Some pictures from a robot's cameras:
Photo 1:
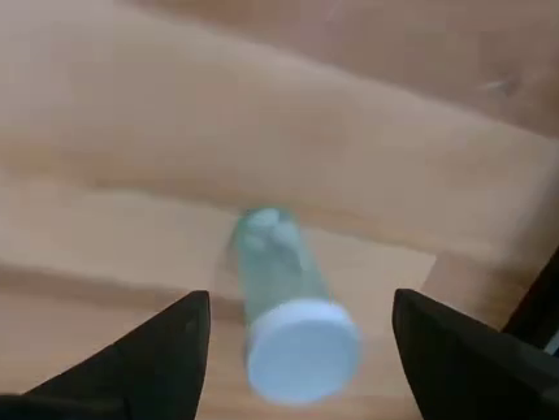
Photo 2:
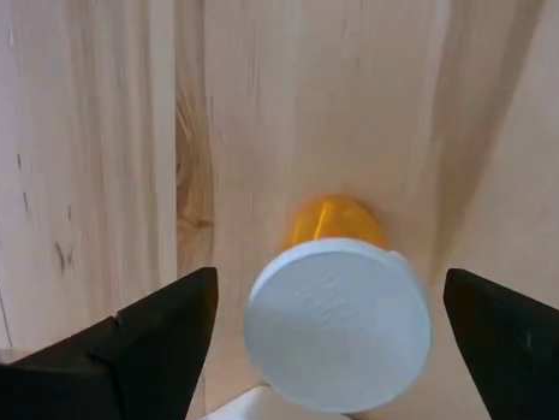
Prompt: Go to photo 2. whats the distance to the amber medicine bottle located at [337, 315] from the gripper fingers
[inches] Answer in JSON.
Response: {"result_in": 0.8}

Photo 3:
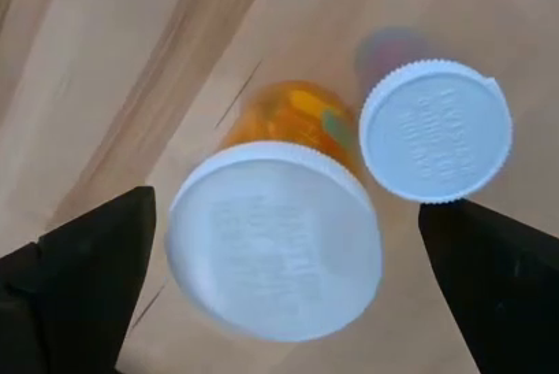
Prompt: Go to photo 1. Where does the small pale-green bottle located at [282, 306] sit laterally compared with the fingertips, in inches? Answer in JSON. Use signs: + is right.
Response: {"right_in": -0.3}

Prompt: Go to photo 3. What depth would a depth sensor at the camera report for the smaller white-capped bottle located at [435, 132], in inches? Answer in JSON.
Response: {"result_in": 2.9}

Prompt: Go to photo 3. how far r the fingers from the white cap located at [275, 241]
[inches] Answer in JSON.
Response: {"result_in": 0.7}

